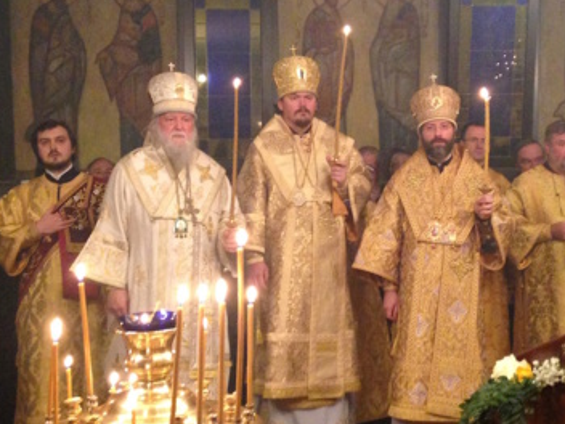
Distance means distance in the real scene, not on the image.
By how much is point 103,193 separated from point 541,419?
3.43 metres

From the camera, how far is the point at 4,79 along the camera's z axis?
26.0 feet

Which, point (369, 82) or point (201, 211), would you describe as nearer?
point (201, 211)

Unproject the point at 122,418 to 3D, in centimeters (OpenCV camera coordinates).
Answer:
(-41, 53, 219)

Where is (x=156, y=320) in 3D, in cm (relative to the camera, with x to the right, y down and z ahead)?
(-33, 28, 226)

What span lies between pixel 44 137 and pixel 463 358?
2.76m

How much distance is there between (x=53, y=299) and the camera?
5.07 meters

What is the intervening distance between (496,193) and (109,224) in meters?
2.11

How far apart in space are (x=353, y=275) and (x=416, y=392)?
0.95 m

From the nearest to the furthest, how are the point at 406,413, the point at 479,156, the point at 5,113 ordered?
the point at 406,413
the point at 479,156
the point at 5,113

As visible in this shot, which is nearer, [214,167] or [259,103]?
[214,167]

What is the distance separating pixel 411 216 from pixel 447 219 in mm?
197

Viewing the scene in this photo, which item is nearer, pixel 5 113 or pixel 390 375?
pixel 390 375

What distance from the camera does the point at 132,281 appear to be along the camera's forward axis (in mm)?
4681

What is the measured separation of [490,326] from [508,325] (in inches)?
7.8

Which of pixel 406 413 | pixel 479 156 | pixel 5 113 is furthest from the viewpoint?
pixel 5 113

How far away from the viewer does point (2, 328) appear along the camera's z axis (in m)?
5.74

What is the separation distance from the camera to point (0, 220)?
5.18 meters

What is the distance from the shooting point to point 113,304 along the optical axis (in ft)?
15.1

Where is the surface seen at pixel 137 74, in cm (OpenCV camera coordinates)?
(-135, -128, 802)

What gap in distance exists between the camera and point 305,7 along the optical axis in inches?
317

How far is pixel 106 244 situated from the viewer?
4.60 m

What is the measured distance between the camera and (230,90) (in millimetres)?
8076
